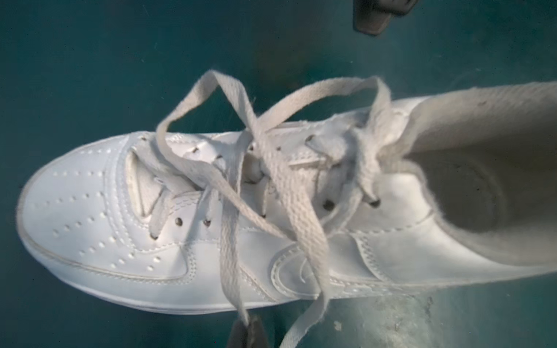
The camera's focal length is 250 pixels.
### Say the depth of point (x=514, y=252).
0.096 m

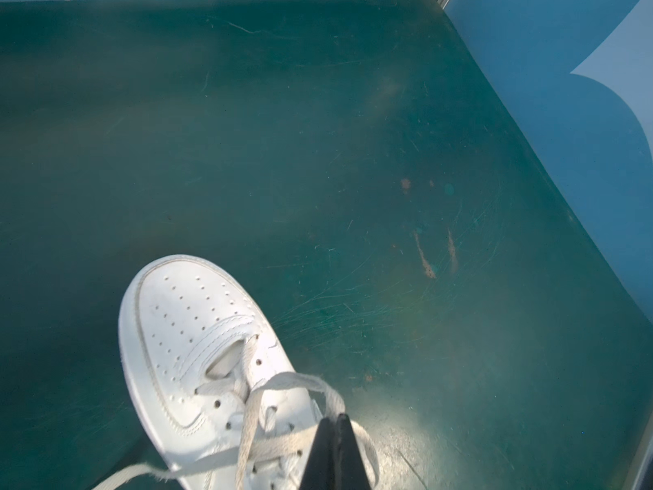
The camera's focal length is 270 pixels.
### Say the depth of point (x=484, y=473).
0.252 m

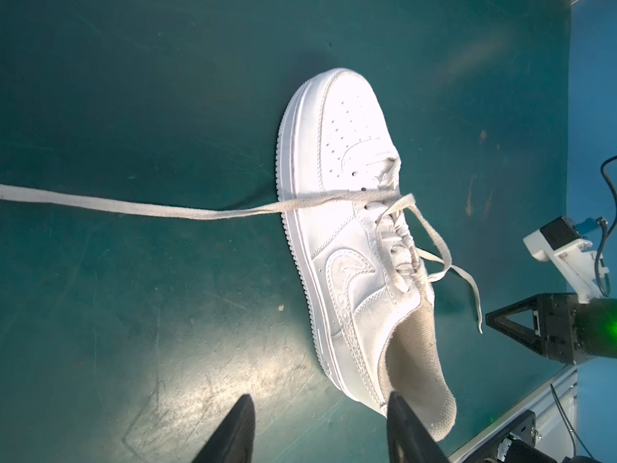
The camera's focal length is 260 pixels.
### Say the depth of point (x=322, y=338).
0.233 m

